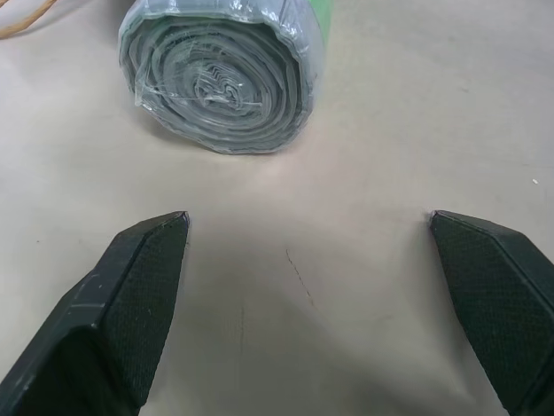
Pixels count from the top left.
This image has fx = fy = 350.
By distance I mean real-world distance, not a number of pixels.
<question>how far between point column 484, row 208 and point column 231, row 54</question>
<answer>About 8.5 cm</answer>
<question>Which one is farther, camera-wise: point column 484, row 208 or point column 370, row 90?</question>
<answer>Point column 370, row 90</answer>
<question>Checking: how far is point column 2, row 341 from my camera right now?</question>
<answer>About 9.1 cm</answer>
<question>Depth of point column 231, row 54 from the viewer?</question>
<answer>About 8.2 cm</answer>
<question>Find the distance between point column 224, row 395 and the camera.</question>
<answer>About 8.4 cm</answer>
